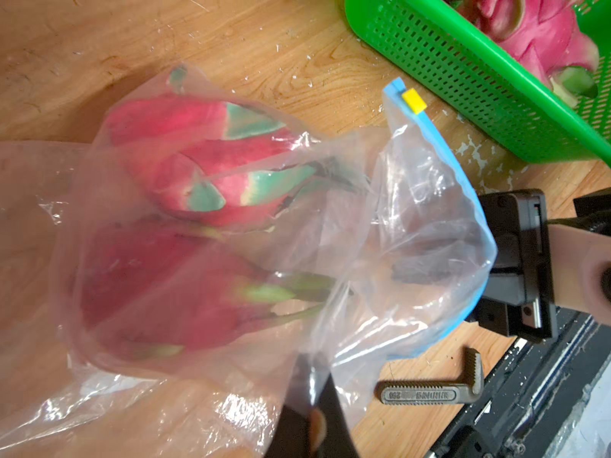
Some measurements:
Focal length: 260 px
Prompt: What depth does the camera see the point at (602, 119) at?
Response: 28.9 centimeters

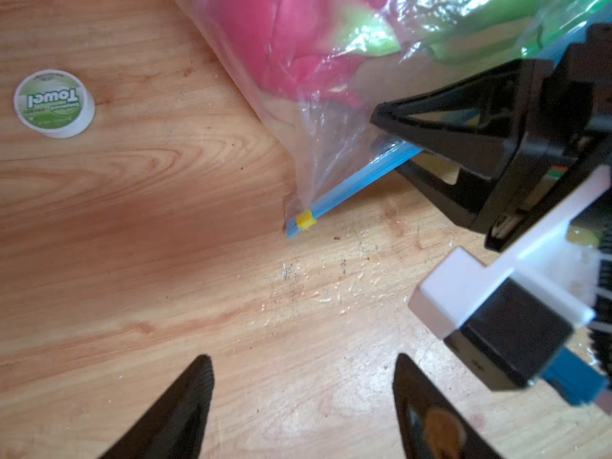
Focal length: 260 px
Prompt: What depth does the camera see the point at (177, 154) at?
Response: 20.1 centimeters

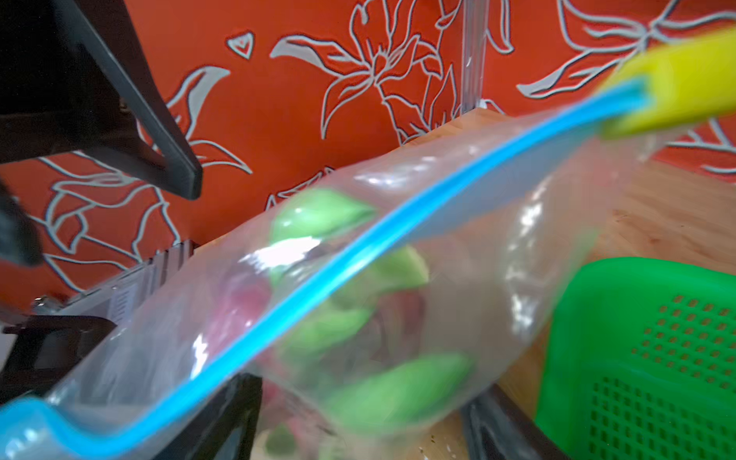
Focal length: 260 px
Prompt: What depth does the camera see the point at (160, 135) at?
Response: 9.5 centimeters

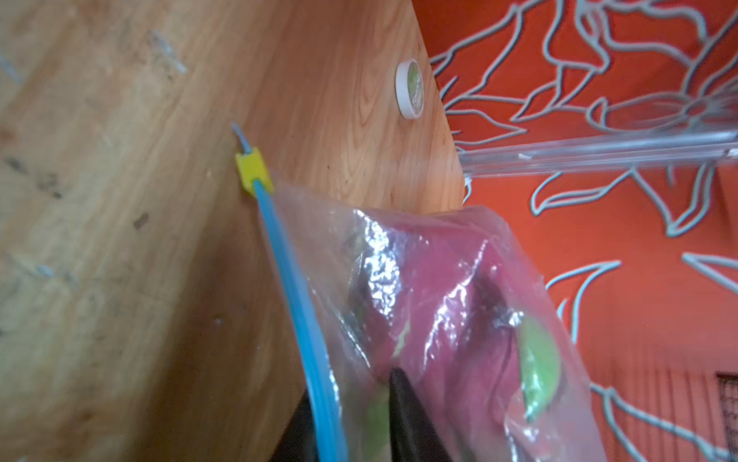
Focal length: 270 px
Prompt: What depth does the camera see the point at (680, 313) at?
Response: 35.1 centimeters

